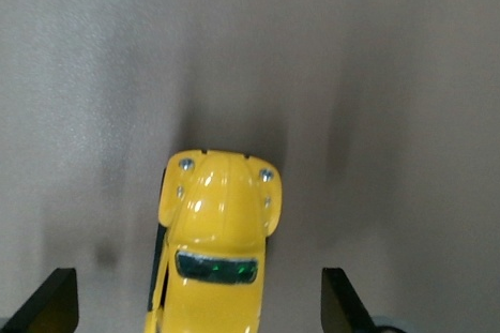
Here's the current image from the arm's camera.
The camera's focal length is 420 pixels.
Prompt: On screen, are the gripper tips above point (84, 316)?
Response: yes

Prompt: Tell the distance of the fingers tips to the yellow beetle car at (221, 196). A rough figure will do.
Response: 0.04m

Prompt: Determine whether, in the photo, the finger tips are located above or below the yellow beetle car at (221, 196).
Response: below

